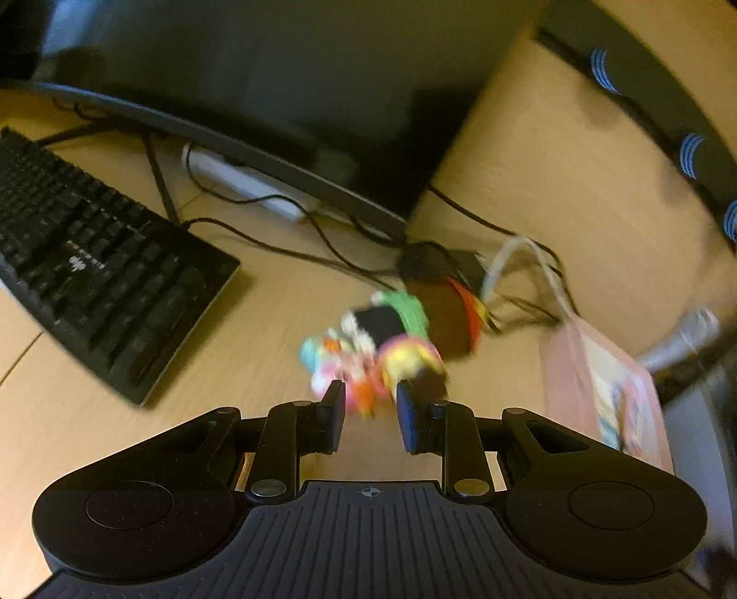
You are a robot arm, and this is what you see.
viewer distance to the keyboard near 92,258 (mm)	189
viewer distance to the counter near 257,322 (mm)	269
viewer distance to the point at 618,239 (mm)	347
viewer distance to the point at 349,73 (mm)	208
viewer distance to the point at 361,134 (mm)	231
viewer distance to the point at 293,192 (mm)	365
